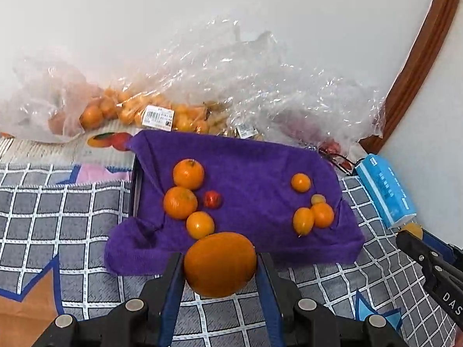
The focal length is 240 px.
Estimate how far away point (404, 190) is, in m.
0.403
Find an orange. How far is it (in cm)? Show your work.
Location: (220, 262)
Edges: (211, 234), (229, 295)
Size in the image = √((229 - 211)² + (295 - 234)²) = 64 px
Real size ≈ 3.1 cm
Depth = focal length × real size / size in the image = 240 × 3.1 / 64 = 11.6 cm
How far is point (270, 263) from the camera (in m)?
0.106
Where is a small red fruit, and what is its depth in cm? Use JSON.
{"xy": [211, 199], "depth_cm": 31.1}
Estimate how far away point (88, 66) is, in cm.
36.9
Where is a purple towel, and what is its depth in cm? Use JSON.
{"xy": [251, 172], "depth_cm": 39.2}
